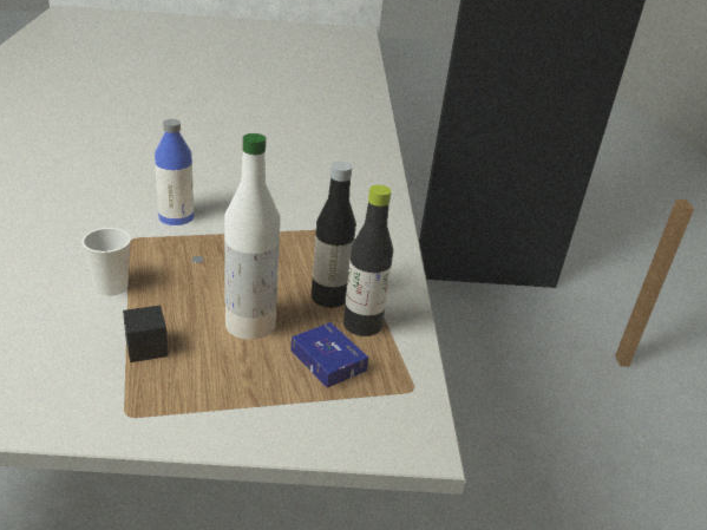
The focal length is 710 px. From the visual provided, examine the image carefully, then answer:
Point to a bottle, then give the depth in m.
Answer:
[174, 176], 1.234 m

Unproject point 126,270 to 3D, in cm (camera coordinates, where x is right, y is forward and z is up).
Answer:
(-35.2, 109.0, -0.9)

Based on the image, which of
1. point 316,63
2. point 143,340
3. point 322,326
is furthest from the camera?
point 316,63

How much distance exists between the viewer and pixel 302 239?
1.291 meters

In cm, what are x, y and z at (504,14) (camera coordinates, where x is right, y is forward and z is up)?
(44.8, 216.9, 74.6)

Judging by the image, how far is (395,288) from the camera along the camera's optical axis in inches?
46.77

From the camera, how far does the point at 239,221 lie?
939mm

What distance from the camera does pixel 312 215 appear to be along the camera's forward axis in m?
1.367

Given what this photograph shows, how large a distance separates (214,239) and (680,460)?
4.993 ft

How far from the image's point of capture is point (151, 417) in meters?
0.893

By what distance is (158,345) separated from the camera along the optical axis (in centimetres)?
97.4

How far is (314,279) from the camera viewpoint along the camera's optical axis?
111.3cm

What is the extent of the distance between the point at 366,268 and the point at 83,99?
3.601 feet

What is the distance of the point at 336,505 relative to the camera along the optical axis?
179.3cm

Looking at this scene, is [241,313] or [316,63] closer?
[241,313]

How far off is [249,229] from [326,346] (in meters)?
0.200

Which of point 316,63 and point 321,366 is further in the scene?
point 316,63

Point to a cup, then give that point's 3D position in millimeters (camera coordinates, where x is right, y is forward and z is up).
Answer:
(107, 263), at (-368, 1052, 2)

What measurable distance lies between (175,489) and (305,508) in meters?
0.332
